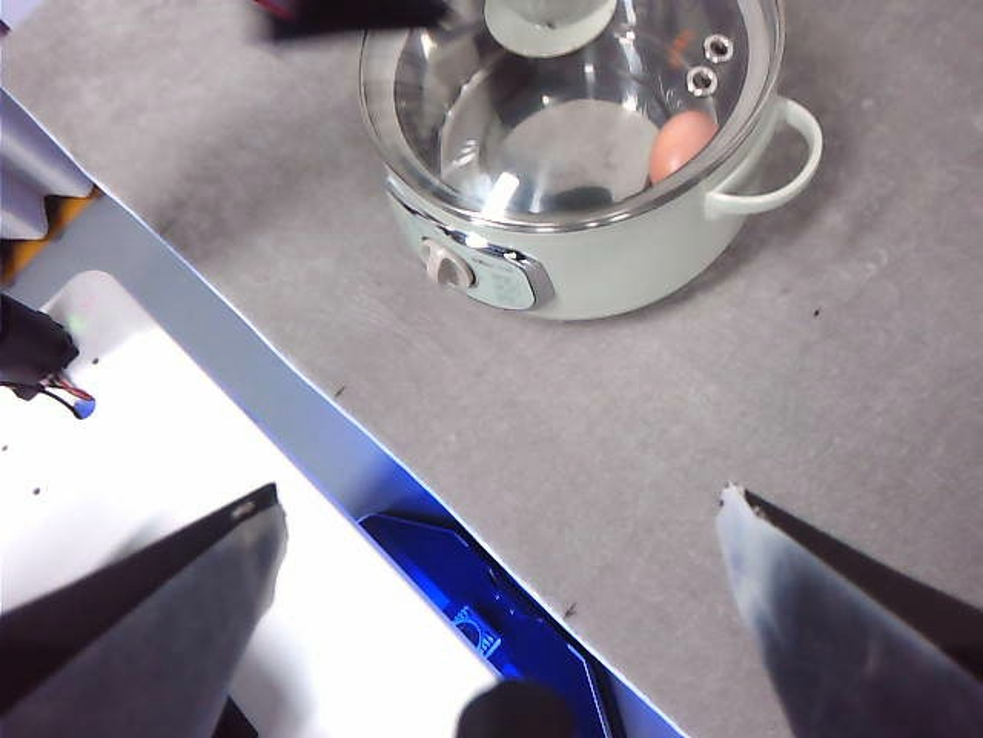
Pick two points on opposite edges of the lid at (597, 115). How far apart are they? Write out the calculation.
True size ≈ 21.9 cm
Opposite edges: (366, 115), (757, 115)
Size in pixels = 757 − 366 = 391 px
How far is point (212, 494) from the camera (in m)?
0.493
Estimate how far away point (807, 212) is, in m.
0.481
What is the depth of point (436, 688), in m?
0.424
